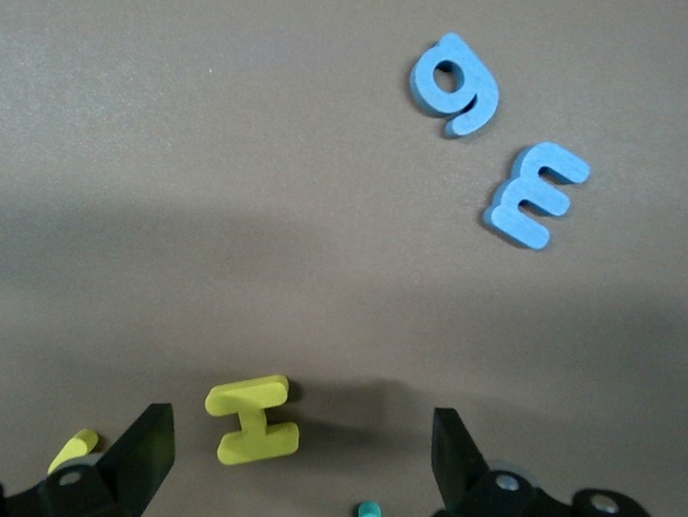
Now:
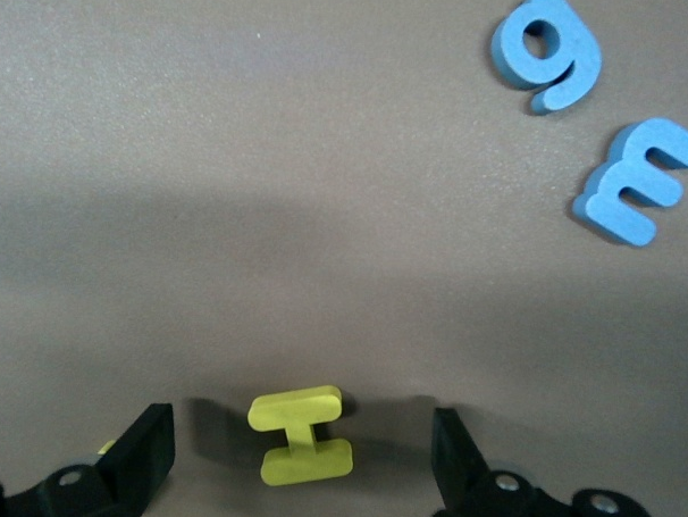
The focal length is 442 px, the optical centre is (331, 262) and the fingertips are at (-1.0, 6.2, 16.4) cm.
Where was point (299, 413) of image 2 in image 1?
[251, 399]
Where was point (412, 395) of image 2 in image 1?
[350, 382]
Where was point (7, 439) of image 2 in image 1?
out of view
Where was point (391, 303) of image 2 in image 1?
[331, 301]
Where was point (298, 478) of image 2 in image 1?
[250, 458]
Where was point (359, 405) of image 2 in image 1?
[303, 390]
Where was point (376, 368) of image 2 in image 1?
[318, 358]
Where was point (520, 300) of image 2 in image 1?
[442, 297]
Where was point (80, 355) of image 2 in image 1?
[53, 352]
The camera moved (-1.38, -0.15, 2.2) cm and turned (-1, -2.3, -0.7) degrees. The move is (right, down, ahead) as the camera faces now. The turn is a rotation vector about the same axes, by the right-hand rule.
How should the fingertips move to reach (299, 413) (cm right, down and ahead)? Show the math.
Match in image 1: (251, 399)
Lens distortion: small
Corrected for the turn = (251, 399) rotated by (1, 2.3, 0.7) degrees = (268, 389)
Parallax in x = 268 - 299 = -31 px
Pixels from centre = 268 - 331 = -63 px
Depth = (focal length · move right - pixels from centre · move ahead) / parallax = (442 · (-1.38) - (-63) · 2.2) / (-31) = (-609.96 - (-138.6)) / (-31) = -471.36 / (-31) = 15.2 cm
Right of the camera = (x - centre x) · depth / focal length = (299 - 331) · 15.2 / 442 = -1.1 cm
Down from the camera = (y - centre y) · depth / focal length = (413 - 262) · 15.2 / 442 = 5.2 cm
Offset = (right, down, depth) - fingertips = (-1.1, 5.2, 15.2) - (-1.0, 6.2, 16.4) = (-0.1, -1.0, -1.2) cm
Is that point where the fingertips would close? maybe
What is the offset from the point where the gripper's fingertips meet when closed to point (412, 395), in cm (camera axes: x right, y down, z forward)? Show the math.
Match in image 1: (350, 382)
Lens distortion: small
Corrected for the turn = (350, 382) rotated by (1, 2.3, 0.7) degrees = (366, 374)
Parallax in x = 366 - 412 = -46 px
Pixels from centre = 366 - 331 = 35 px
Depth = (focal length · move right - pixels from centre · move ahead) / parallax = (442 · (-1.38) - 35 · 2.2) / (-46) = (-609.96 - 77) / (-46) = -686.96 / (-46) = 14.9 cm
Right of the camera = (x - centre x) · depth / focal length = (412 - 331) · 14.9 / 442 = 2.7 cm
Down from the camera = (y - centre y) · depth / focal length = (395 - 262) · 14.9 / 442 = 4.5 cm
Offset = (right, down, depth) - fingertips = (2.7, 4.5, 14.9) - (-1.0, 6.2, 16.4) = (3.7, -1.7, -1.5) cm
Is that point where the fingertips would close? maybe
